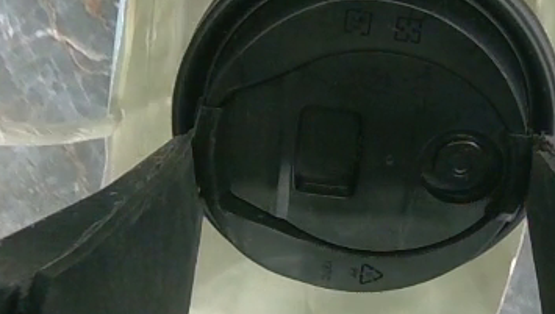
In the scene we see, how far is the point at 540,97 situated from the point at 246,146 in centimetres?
6.4

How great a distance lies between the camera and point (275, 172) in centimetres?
14.8

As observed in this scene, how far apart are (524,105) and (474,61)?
16 mm

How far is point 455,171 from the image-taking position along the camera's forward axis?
14.4 centimetres

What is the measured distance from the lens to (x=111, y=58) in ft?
1.36

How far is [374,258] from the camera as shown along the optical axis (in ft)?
0.51

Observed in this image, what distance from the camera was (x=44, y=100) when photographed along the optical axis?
0.40 metres

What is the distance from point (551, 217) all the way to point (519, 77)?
0.03 meters

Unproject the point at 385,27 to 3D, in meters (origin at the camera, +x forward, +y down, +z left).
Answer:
(0.132, -0.026, -0.022)

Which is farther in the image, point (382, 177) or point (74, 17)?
point (74, 17)

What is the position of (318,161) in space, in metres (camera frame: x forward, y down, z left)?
(0.147, 0.001, -0.009)

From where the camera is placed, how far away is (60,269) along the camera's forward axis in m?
0.08

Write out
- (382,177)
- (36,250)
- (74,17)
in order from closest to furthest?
(36,250) → (382,177) → (74,17)

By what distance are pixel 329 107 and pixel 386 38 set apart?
19mm

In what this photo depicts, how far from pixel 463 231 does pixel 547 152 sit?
0.103 feet

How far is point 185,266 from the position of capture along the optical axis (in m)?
0.13

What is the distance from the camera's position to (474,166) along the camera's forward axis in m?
0.14

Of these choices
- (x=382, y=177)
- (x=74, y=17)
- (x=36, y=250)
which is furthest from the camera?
(x=74, y=17)

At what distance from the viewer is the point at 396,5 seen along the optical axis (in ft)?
0.42

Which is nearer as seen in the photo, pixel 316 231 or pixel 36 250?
pixel 36 250

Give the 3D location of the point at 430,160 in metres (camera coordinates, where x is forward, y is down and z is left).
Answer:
(0.144, 0.001, -0.033)

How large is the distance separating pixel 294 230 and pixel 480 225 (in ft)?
0.14
